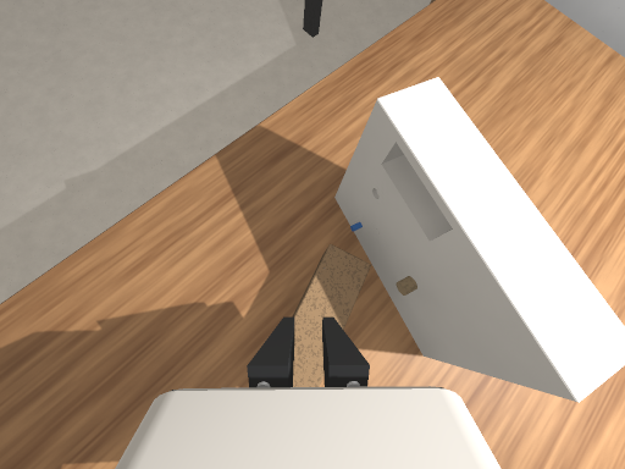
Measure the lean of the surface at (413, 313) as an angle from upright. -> approximately 0 deg
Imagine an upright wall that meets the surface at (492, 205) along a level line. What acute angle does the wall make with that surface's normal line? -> approximately 0 deg
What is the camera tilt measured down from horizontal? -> approximately 72 deg
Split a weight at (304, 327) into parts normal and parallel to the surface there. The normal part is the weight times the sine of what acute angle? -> approximately 90 deg
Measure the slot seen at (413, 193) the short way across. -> approximately 0.022 meters
